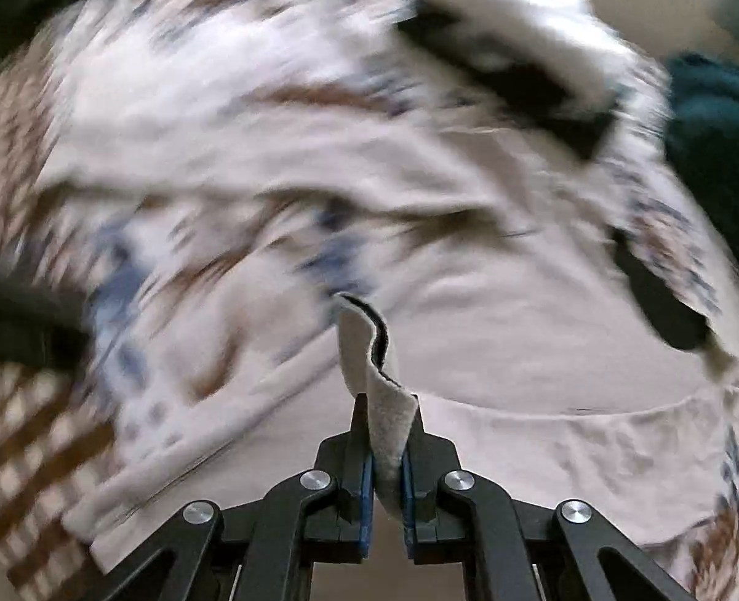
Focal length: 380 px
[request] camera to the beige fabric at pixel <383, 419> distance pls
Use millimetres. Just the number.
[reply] 84
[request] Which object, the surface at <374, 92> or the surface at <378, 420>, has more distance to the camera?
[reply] surface at <374, 92>
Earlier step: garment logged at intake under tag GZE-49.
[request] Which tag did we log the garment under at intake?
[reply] GZE-49
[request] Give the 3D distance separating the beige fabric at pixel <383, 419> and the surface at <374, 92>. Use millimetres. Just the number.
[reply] 279
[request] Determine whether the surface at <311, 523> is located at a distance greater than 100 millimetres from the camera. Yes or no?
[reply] No.
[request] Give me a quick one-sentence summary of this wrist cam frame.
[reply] A black two-finger gripper pinches a bit of pale fabric above a light beige garment spread over a patterned cloth with blue and brown motifs.
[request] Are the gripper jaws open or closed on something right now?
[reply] closed on a bit of fabric
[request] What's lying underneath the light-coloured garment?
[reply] a patterned cloth
